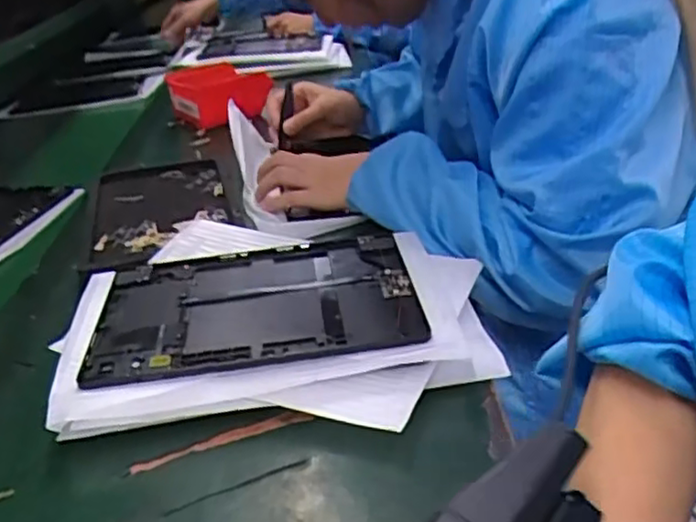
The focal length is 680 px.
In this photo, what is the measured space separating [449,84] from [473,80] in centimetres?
7.5

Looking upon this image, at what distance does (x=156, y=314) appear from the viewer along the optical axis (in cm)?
51.1

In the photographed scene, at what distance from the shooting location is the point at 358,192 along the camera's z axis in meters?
0.638

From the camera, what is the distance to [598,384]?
0.321 m

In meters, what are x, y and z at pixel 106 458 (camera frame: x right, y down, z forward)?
(-0.149, 0.122, 0.416)

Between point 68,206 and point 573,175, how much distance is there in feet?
1.799

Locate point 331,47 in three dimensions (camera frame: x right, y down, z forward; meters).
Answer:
(-0.029, -0.379, 1.206)

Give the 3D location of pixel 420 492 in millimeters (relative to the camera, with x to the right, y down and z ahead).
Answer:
(41, 130, 384)

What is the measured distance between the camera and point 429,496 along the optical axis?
0.381 meters

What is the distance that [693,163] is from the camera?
1.864 ft

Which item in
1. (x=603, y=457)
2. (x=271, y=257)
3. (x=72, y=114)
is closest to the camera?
(x=603, y=457)

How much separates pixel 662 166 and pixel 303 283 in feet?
0.945

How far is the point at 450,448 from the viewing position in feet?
1.363

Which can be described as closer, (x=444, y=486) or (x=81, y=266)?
(x=444, y=486)

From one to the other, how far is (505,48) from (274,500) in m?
0.367

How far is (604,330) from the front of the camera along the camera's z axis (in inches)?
12.40

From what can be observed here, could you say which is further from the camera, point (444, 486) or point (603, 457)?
point (444, 486)

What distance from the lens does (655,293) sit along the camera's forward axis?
0.298m

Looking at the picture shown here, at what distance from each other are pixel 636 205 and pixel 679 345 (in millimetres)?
253

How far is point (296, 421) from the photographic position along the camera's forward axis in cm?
43.2

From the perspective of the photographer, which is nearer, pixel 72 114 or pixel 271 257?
pixel 271 257

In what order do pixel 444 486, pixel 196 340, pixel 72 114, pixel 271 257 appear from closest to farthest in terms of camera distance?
pixel 444 486 < pixel 196 340 < pixel 271 257 < pixel 72 114

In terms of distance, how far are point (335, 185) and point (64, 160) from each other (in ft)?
2.902
